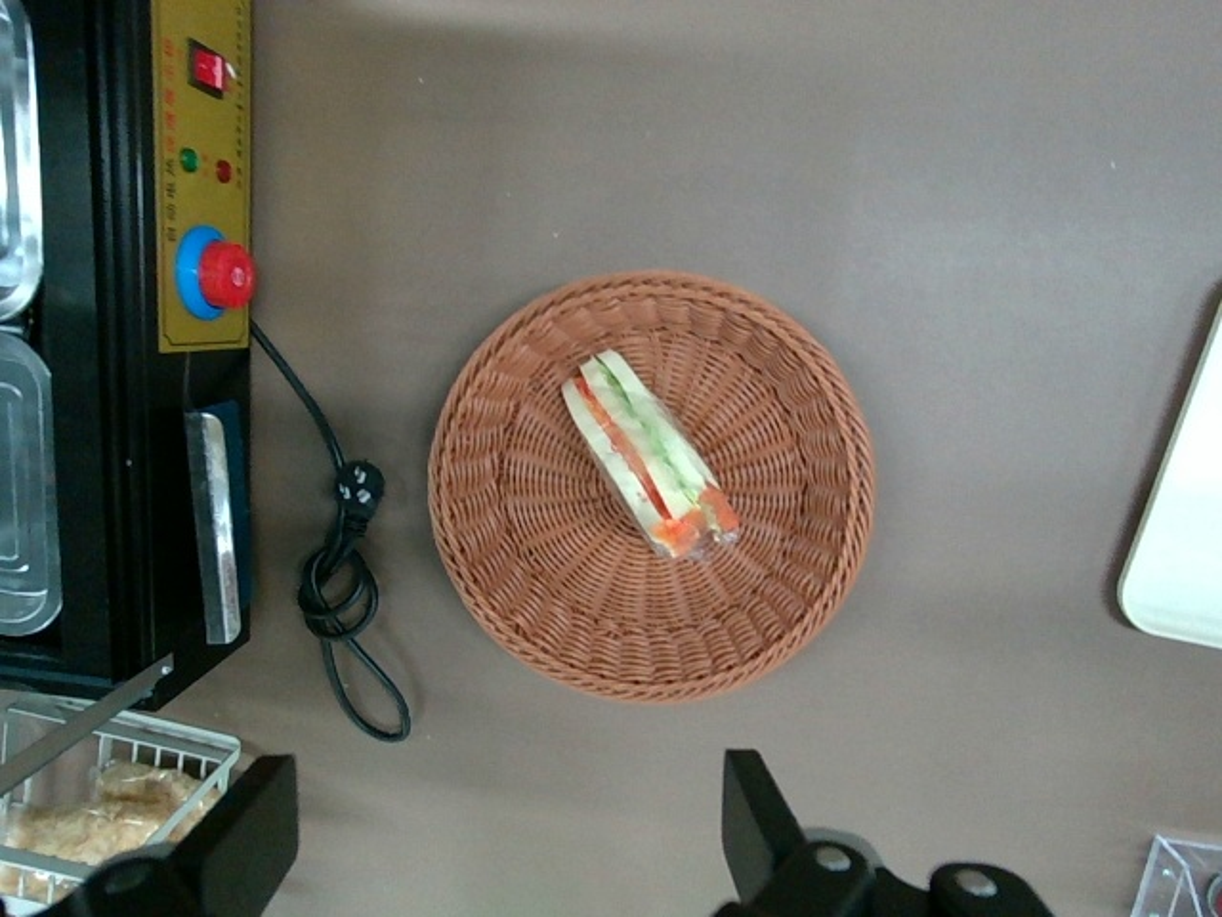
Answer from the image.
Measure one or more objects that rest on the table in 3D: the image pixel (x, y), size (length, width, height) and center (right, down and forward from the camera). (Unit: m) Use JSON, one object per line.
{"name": "black power cord", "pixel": [359, 486], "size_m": [0.310, 0.080, 0.033], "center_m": [-0.201, 0.058, 0.550]}

